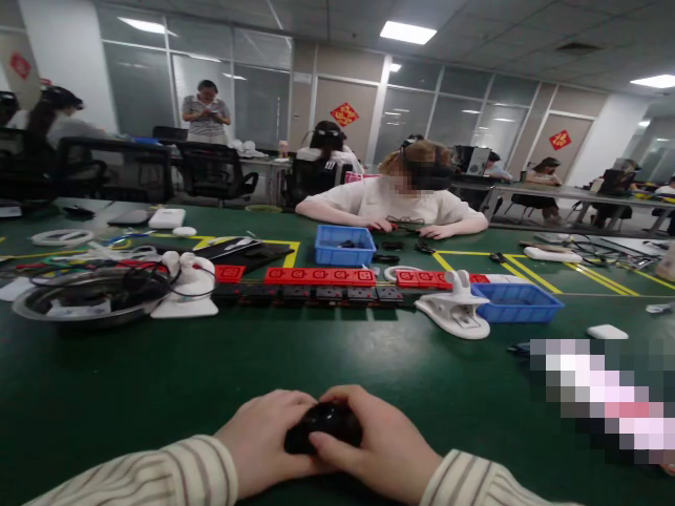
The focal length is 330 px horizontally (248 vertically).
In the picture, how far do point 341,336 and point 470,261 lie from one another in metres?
0.49

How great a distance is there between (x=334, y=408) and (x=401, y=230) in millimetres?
826

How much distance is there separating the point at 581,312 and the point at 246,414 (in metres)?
0.62

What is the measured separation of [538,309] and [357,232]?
0.49 m

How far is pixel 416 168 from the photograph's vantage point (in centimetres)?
97.5

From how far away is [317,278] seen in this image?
1.951 feet

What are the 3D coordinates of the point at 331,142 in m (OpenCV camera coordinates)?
(-0.032, -1.045, 2.319)

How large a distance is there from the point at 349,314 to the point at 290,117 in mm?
5610

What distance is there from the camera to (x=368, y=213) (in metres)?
1.17

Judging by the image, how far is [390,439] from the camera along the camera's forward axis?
26.3 centimetres

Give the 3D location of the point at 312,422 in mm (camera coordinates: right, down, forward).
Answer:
(-19, 194, 293)

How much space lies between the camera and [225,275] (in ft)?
1.93

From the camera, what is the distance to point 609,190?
11.525ft

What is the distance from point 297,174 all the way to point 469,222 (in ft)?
5.92

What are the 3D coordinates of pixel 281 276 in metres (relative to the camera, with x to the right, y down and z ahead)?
(-0.093, 0.054, 0.592)

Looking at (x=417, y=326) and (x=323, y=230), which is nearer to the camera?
(x=417, y=326)

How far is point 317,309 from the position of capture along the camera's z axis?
549mm

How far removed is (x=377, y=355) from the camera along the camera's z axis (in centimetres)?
44.9

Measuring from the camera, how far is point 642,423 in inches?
12.20
